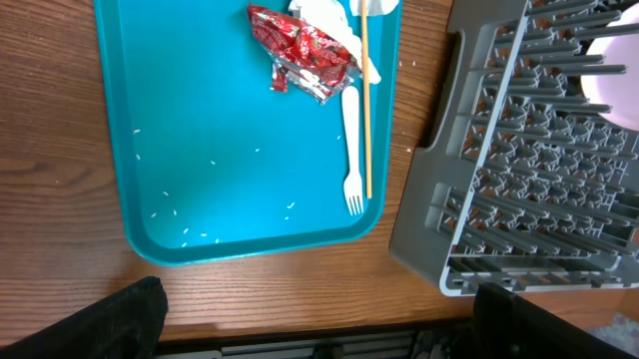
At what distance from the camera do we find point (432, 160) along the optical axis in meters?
0.418

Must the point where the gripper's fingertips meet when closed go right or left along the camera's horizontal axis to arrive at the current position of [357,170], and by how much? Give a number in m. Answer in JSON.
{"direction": "right", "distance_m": 0.048}

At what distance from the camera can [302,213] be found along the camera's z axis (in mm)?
403

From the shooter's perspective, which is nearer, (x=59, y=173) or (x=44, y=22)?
(x=44, y=22)

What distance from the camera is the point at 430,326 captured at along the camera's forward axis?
0.537 meters

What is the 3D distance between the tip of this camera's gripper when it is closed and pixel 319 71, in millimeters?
247

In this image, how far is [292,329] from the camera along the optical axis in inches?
17.74

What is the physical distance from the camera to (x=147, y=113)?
313mm

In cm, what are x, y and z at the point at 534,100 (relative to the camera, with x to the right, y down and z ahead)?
(31.6, -11.8, 47.4)

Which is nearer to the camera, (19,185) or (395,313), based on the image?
(19,185)

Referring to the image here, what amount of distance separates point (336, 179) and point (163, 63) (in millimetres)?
228

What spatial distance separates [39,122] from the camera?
28.7 cm

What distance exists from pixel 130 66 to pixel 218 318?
0.992ft

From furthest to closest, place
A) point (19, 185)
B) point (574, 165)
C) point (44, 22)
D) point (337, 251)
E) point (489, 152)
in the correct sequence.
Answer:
point (574, 165), point (489, 152), point (337, 251), point (19, 185), point (44, 22)

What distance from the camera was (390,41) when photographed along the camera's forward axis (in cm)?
37.9

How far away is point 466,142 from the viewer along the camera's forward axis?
0.381 m

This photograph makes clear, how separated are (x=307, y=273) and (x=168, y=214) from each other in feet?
0.632

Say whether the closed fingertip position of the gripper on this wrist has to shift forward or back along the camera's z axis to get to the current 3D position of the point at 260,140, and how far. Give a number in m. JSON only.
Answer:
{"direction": "forward", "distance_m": 0.265}

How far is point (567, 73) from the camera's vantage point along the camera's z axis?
0.478 m

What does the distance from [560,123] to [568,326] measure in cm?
55.9

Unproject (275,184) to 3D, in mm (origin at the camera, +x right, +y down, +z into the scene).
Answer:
(-53, 6, 380)

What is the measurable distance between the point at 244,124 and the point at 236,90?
0.036 metres

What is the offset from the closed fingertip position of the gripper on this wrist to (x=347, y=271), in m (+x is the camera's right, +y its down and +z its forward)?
(0.040, 0.096, 0.366)

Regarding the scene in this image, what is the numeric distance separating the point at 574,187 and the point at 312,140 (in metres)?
0.483

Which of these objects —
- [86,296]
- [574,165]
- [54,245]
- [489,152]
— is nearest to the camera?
[54,245]

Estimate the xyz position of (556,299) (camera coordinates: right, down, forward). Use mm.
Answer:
(501, 254, 681)

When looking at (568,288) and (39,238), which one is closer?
(39,238)
